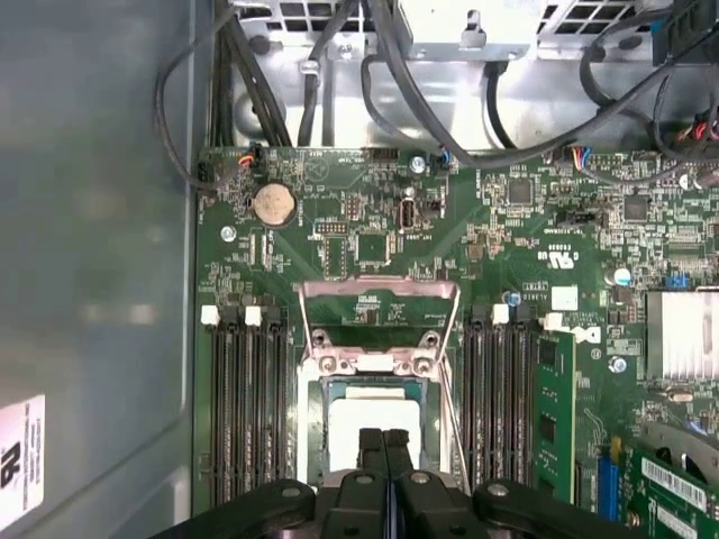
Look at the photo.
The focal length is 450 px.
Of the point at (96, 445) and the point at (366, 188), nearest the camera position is the point at (96, 445).
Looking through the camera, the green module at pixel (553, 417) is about 19.9 centimeters away.
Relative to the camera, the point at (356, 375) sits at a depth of 21.8 centimeters.
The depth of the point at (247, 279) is 22.3 centimeters.
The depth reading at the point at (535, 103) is 23.7 centimeters.
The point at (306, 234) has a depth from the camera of 22.3 centimeters.
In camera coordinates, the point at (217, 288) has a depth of 22.3 centimeters.
